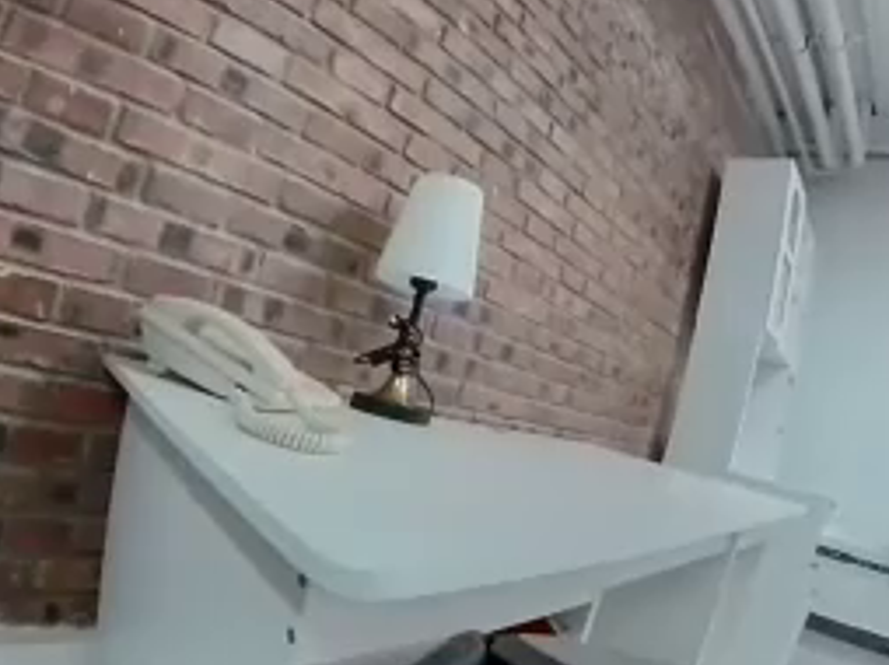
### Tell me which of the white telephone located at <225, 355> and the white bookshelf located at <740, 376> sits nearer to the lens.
The white telephone

